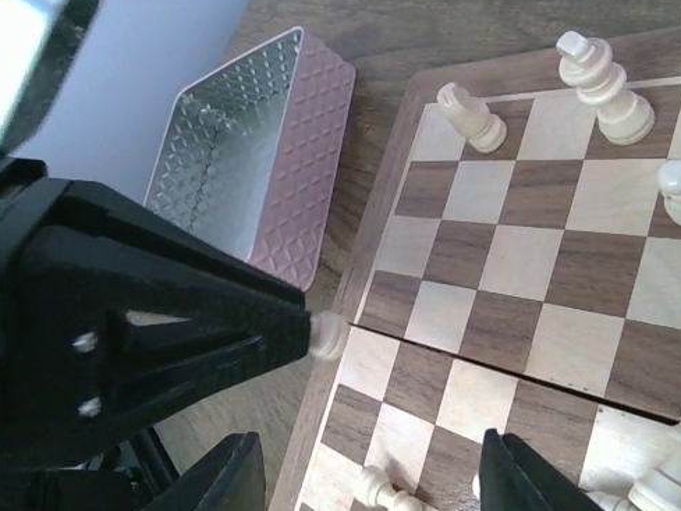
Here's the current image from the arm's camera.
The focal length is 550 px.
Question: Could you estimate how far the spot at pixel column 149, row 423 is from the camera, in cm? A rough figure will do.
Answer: Close to 16 cm.

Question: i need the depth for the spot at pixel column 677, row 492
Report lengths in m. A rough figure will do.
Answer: That's 0.14 m.

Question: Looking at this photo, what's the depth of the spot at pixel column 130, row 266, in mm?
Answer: I'd estimate 139 mm.

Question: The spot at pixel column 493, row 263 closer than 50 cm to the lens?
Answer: Yes.

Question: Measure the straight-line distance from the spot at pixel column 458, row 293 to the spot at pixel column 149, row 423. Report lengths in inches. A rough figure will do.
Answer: I get 5 in.

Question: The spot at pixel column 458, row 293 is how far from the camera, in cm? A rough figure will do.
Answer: 23 cm or so.

